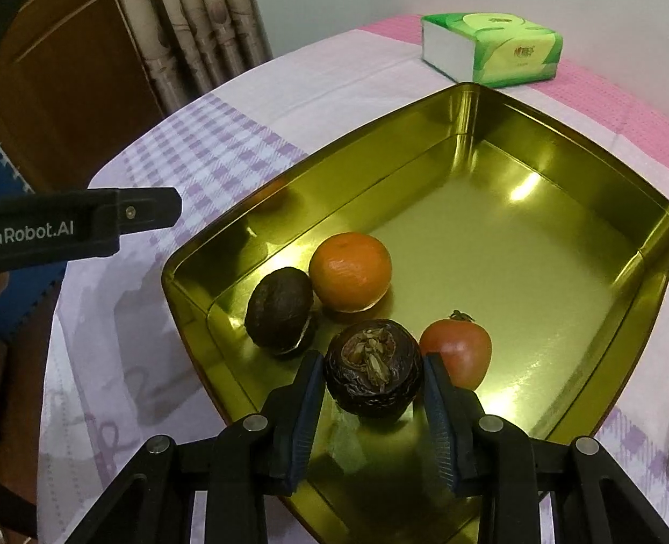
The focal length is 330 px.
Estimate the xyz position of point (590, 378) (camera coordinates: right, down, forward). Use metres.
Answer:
(0.127, 0.054, 0.124)

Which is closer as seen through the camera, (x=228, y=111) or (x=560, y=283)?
(x=560, y=283)

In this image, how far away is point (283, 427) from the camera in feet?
0.260

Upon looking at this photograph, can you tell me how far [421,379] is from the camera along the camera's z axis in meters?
0.108

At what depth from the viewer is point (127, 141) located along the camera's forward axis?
88.5cm

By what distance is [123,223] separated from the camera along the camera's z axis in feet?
0.370

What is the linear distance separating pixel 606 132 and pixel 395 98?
0.703 feet

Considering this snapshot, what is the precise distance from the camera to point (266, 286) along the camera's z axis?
15.6cm

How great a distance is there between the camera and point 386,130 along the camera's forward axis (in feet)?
0.608

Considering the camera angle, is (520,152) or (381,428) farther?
(520,152)

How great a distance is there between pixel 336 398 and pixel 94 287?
0.774 feet

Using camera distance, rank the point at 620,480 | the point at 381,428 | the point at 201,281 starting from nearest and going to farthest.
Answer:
the point at 620,480 < the point at 381,428 < the point at 201,281

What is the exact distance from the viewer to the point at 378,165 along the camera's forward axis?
0.203m

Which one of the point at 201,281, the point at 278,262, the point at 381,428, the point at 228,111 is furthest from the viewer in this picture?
the point at 228,111

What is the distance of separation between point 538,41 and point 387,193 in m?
0.253

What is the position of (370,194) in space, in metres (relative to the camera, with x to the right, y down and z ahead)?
(0.023, -0.050, 0.211)

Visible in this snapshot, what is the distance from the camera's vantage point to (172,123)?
13.63 inches

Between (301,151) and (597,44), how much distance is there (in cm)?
41.7

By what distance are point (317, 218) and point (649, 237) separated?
215mm

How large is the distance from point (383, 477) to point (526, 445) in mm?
84

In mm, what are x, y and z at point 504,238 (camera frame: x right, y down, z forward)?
(100, -20, 177)

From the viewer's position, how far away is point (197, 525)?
124 mm

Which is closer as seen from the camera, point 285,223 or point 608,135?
point 285,223
